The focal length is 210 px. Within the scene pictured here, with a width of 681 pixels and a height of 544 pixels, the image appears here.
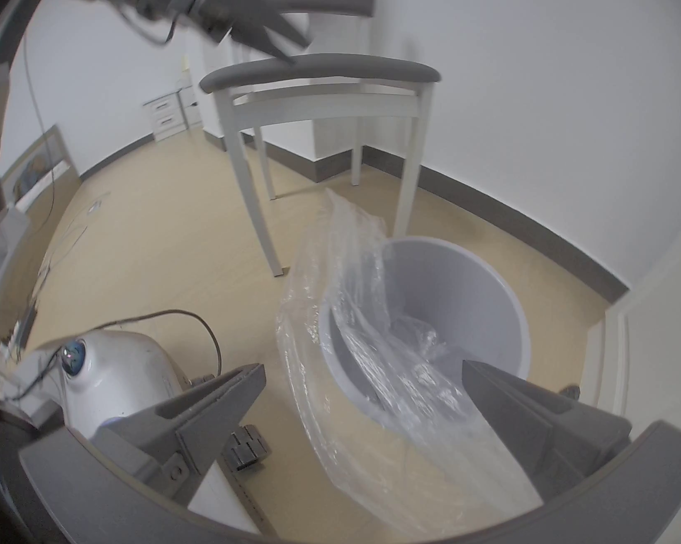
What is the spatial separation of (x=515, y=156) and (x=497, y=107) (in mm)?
161

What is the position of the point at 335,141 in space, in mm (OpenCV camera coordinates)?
(-28, -518, 766)

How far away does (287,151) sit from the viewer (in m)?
0.862

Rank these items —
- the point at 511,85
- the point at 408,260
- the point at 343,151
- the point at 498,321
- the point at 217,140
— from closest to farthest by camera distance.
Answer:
1. the point at 498,321
2. the point at 408,260
3. the point at 511,85
4. the point at 343,151
5. the point at 217,140

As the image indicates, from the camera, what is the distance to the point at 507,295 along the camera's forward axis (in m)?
0.211

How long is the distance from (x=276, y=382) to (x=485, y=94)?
90.9 centimetres

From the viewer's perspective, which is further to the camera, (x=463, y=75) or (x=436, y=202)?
(x=436, y=202)

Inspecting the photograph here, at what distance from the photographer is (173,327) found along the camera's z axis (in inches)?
17.80

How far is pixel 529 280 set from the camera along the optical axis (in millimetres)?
497

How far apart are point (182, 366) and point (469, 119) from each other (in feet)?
3.357

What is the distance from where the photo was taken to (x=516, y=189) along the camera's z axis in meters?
0.523

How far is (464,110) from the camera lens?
498 millimetres

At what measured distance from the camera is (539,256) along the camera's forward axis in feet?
1.802

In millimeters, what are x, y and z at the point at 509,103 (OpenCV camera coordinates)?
(470, -474, 385)

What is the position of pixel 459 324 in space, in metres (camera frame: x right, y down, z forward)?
(0.186, 0.085, 0.305)

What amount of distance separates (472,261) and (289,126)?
86.5 centimetres

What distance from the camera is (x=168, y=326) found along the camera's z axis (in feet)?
1.491

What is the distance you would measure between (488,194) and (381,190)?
1.314ft

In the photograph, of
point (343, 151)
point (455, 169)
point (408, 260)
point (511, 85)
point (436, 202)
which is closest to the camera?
point (408, 260)

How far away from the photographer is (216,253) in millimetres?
604

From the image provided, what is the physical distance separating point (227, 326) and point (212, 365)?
0.304ft

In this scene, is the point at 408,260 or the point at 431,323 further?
the point at 431,323

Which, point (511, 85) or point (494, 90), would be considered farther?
point (494, 90)
